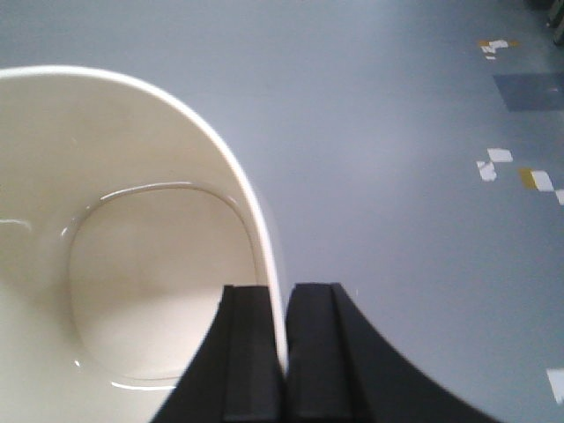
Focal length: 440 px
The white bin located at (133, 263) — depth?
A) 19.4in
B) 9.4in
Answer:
B)
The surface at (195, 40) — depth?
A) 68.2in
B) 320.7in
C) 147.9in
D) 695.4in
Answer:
A)
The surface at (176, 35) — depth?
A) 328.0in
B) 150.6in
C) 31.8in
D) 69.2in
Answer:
D)
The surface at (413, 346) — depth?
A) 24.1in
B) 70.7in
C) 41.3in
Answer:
C)
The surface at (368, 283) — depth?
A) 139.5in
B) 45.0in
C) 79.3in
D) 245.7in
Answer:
B)
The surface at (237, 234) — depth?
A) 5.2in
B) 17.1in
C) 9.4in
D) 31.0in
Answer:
C)
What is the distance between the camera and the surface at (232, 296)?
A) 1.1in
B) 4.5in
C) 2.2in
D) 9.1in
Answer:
B)
